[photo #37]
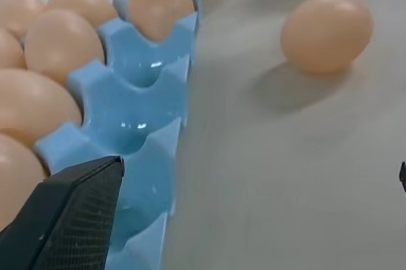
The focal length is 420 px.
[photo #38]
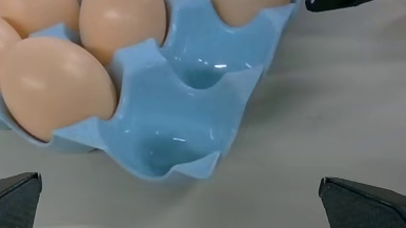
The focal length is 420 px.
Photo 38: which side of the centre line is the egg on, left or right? Left.
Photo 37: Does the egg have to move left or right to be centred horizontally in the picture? Left.
